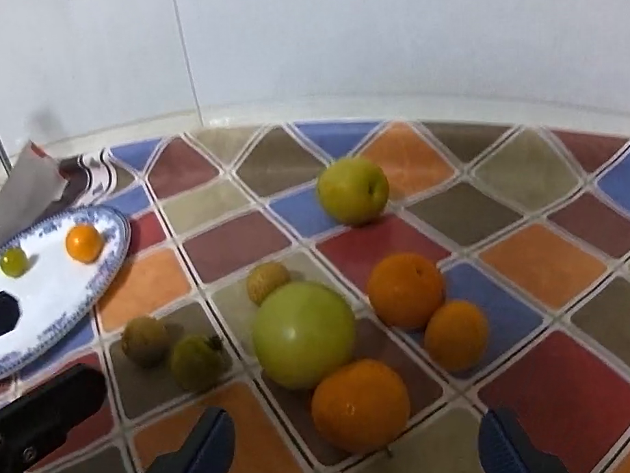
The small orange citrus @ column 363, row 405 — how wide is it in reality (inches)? 1.6 in
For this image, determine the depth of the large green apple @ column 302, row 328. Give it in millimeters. 177 mm
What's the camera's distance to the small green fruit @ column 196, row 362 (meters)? 0.194 m
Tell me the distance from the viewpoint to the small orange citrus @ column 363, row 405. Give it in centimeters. 15.8 cm
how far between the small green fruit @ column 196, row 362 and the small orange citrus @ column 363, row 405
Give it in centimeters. 8.9 cm
